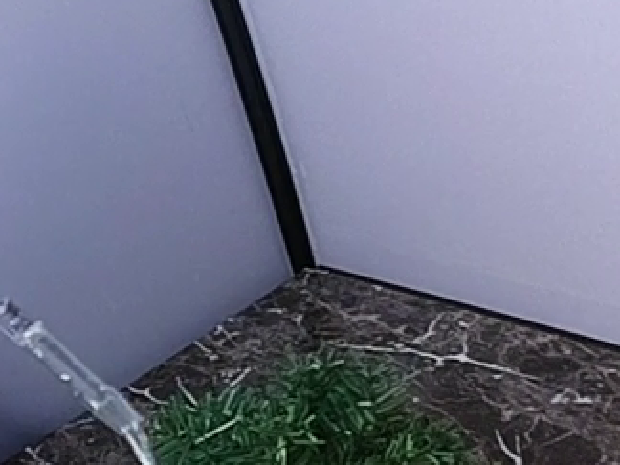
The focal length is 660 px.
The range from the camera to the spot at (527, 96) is 67.6 cm.
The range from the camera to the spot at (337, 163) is 94.8 cm.
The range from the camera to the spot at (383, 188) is 90.0 cm.
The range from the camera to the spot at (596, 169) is 65.4 cm.
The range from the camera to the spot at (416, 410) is 68.1 cm.
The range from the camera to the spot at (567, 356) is 69.3 cm.
